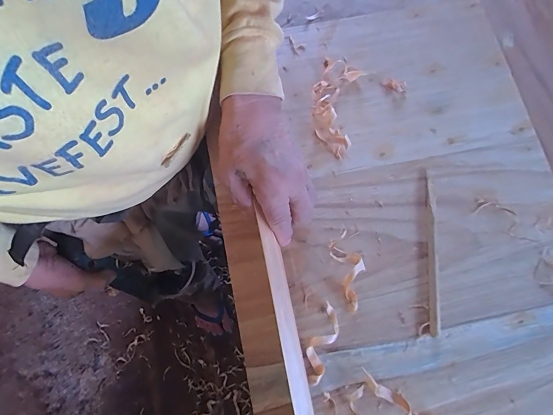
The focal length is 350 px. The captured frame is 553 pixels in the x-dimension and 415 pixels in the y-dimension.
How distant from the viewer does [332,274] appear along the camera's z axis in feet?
1.29

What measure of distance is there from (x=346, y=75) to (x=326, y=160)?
0.12 metres

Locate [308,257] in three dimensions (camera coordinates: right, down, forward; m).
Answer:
(0.036, 0.057, 0.398)

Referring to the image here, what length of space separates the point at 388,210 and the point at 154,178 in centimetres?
26.8

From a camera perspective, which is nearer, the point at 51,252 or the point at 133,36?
the point at 133,36

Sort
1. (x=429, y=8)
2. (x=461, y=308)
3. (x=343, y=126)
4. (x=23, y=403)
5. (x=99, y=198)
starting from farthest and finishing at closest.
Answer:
(x=23, y=403) → (x=429, y=8) → (x=343, y=126) → (x=461, y=308) → (x=99, y=198)

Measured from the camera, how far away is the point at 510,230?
42.1 centimetres

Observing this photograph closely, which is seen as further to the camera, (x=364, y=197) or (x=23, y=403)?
(x=23, y=403)

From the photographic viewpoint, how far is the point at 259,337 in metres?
0.37

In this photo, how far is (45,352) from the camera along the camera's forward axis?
1.03 meters

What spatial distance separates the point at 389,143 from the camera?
43.5 centimetres

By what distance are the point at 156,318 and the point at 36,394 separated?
1.314 ft

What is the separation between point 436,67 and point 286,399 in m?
0.44

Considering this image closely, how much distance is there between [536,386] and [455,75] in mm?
369

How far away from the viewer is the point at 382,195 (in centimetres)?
42.2

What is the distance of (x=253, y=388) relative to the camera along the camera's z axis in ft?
1.19

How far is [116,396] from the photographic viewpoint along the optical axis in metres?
1.09

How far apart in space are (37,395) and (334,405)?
1066mm

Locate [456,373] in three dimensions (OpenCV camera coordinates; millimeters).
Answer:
(189, 175, 381)

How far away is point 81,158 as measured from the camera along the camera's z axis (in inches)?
8.51

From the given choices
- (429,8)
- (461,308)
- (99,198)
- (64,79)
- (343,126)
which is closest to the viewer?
(64,79)

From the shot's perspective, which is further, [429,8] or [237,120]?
[429,8]

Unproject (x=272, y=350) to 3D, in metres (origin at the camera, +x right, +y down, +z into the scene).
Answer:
(-0.006, 0.151, 0.367)
